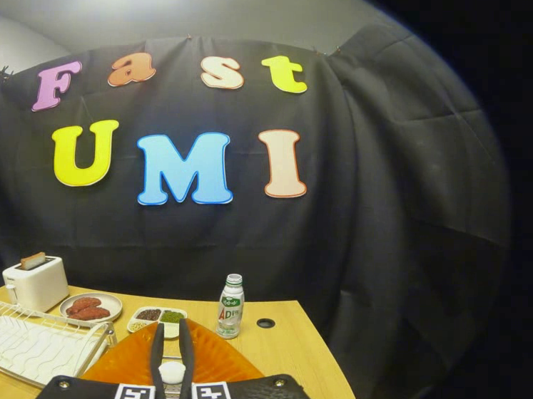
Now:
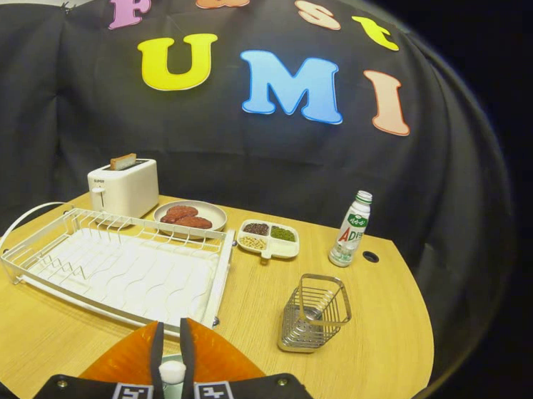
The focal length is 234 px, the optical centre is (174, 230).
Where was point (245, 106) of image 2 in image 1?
[141, 199]
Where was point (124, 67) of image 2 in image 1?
[40, 158]
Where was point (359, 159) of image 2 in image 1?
[252, 233]
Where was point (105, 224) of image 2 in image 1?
[17, 313]
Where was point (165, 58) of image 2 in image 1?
[73, 150]
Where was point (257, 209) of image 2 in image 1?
[155, 295]
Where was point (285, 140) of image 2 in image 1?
[178, 227]
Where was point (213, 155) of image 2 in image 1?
[114, 246]
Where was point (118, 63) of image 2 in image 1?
[35, 154]
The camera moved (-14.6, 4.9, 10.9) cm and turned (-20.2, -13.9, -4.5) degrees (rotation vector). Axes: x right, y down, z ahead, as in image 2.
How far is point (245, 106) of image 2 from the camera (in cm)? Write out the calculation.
In image 1: (141, 199)
Lens distortion: too large to triangulate
Depth by eye ≈ 65.2 cm
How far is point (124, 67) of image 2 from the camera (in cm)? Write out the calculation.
In image 1: (40, 158)
Lens distortion: too large to triangulate
Depth by eye ≈ 69.0 cm
